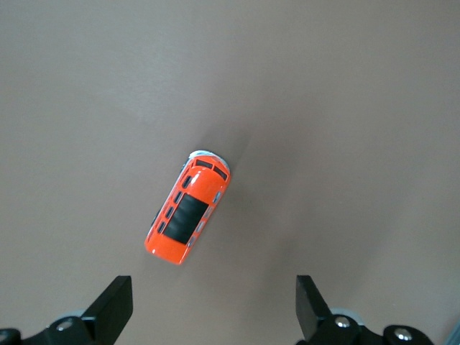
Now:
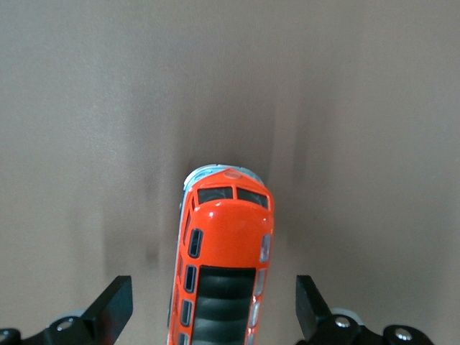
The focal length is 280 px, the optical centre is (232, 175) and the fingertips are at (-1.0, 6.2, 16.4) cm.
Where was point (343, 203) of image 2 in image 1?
[269, 199]
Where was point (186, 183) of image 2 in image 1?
[191, 155]
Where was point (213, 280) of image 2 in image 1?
[188, 201]
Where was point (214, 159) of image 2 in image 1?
[209, 148]
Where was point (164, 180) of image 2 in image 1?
[180, 149]
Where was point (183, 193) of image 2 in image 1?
[188, 159]
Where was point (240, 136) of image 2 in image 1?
[227, 143]
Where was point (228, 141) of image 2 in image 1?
[220, 142]
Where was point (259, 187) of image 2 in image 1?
[226, 170]
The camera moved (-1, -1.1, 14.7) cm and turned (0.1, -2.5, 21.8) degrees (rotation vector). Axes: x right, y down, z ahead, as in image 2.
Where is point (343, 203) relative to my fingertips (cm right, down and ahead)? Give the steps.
In image 1: (269, 199)
Lens distortion: small
With the camera's turn undone = (269, 199) rotated by (-0.1, 2.5, -21.8) degrees = (288, 182)
Shift in x = 288 - 343 = -55 px
Pixels from centre = 288 - 232 = 56 px
Depth = (focal length * move right - pixels from centre * move ahead) / shift = (280 * (-1) - 56 * 14.7) / (-55) = (-280 - 823.2) / (-55) = -1103.2 / (-55) = 20.1 cm
Right of the camera = (x - centre x) * depth / focal length = (343 - 232) * 20.1 / 280 = 8.0 cm
Down from the camera = (y - centre y) * depth / focal length = (203 - 175) * 20.1 / 280 = 2.0 cm
Offset = (right, down, depth) - fingertips = (8.0, 2.0, 20.1) - (-1.0, 6.2, 16.4) = (9.0, -4.2, 3.7) cm
If I closed now, would that point be between the fingertips? no
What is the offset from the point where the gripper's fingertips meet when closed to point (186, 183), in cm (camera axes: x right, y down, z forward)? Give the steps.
In image 1: (191, 155)
Lens distortion: small
With the camera's turn undone = (191, 155) rotated by (-0.1, 2.5, -21.8) degrees = (199, 170)
Shift in x = 199 - 186 = 13 px
Pixels from centre = 199 - 232 = -33 px
Depth = (focal length * move right - pixels from centre * move ahead) / shift = (280 * (-1) - (-33) * 14.7) / 13 = (-280 - (-485.1)) / 13 = 205.1 / 13 = 15.8 cm
Right of the camera = (x - centre x) * depth / focal length = (186 - 232) * 15.8 / 280 = -2.6 cm
Down from the camera = (y - centre y) * depth / focal length = (183 - 175) * 15.8 / 280 = 0.5 cm
Offset = (right, down, depth) - fingertips = (-2.6, 0.5, 15.8) - (-1.0, 6.2, 16.4) = (-1.6, -5.7, -0.6) cm
If I closed now, would that point be between the fingertips? no
